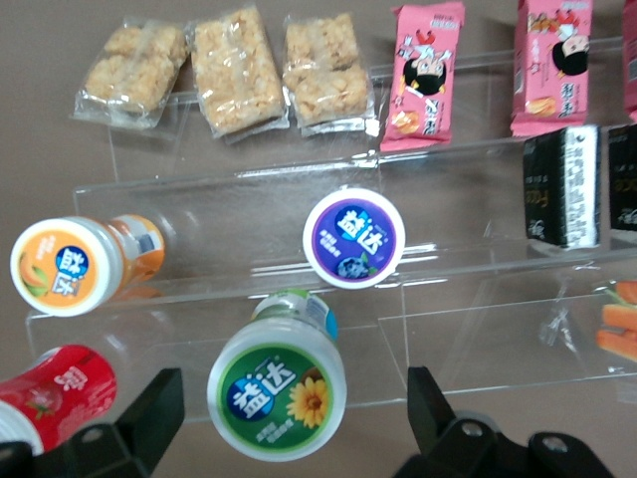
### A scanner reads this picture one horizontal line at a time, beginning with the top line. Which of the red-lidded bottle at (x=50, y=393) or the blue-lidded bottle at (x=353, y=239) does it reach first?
the blue-lidded bottle

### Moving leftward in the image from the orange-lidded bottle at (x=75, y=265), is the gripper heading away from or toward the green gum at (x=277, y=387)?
away from

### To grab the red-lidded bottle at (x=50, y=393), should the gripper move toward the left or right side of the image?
left

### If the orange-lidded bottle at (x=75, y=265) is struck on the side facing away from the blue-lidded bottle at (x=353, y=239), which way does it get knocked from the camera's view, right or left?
right

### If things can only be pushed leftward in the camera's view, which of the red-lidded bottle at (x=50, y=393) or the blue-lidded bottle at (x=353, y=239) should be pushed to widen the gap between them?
the red-lidded bottle

